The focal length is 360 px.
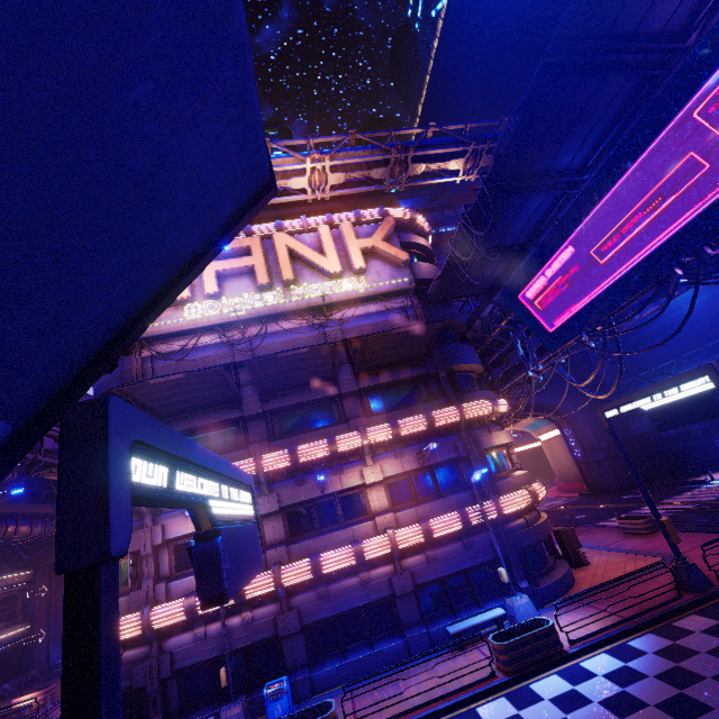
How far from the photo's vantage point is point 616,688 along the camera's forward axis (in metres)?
9.85

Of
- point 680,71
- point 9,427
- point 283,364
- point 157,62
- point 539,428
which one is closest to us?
point 157,62

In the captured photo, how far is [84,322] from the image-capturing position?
3.55 meters

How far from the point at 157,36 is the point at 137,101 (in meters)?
0.50

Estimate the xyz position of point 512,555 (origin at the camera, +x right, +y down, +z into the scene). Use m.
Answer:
(6.97, 8.91, 16.34)

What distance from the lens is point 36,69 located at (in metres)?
2.29

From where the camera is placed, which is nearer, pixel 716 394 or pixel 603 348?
pixel 716 394

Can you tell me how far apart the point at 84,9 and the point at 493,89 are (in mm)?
85547

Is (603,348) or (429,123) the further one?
(429,123)

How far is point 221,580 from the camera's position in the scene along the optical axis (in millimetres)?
3859

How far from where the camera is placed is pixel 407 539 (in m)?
15.7

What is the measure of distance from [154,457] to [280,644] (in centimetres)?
1641

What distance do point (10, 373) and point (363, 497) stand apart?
53.2 ft

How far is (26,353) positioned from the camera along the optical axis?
10.4 ft

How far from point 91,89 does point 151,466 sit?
9.34ft

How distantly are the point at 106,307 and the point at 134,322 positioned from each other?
46 centimetres

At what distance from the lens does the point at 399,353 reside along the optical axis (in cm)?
1861

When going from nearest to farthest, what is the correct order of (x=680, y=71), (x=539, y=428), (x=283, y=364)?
(x=680, y=71), (x=283, y=364), (x=539, y=428)

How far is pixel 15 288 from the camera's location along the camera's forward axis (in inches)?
111

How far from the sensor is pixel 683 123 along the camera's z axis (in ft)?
35.2

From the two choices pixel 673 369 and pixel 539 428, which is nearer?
pixel 673 369

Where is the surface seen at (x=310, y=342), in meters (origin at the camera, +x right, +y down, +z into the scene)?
(-2.71, -0.97, 19.95)

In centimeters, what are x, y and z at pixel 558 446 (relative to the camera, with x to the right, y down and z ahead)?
(2786, 1216, 5022)
